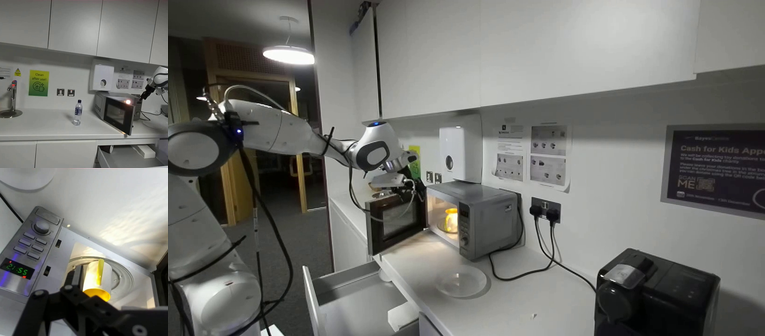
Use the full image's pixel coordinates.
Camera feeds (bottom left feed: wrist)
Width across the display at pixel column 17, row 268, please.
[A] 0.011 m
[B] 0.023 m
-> [B] 0.023 m
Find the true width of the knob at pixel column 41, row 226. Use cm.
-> 3.2 cm
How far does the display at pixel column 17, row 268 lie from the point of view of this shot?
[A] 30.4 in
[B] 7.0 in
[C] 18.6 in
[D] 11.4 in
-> [D] 11.4 in
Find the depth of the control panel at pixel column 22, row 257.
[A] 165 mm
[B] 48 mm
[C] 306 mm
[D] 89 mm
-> [C] 306 mm
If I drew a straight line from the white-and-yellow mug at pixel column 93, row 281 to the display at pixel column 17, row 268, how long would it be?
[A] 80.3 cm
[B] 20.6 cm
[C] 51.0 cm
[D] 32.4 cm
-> [B] 20.6 cm
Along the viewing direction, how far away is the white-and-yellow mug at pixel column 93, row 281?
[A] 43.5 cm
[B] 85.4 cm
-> [A] 43.5 cm
